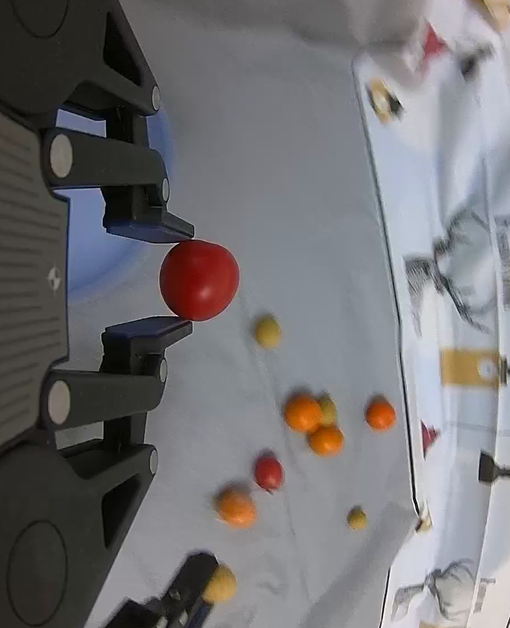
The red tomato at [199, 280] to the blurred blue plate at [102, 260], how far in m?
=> Roughly 0.181 m in a straight line.
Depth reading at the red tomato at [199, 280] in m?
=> Somewhere near 0.143 m.
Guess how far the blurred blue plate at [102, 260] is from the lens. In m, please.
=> Roughly 0.296 m.
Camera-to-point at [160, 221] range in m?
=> It's about 0.108 m away.
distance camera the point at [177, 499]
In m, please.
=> About 0.374 m.
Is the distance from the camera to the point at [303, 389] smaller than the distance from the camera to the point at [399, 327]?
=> Yep
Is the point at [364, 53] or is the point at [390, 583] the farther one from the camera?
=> The point at [390, 583], it's more distant.
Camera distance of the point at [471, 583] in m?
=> It's 0.584 m away.
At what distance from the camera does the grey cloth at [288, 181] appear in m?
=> 0.407 m from the camera.
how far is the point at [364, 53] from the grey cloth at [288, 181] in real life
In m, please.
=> About 0.195 m, straight-line.
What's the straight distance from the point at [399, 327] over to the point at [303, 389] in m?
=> It's about 0.164 m.
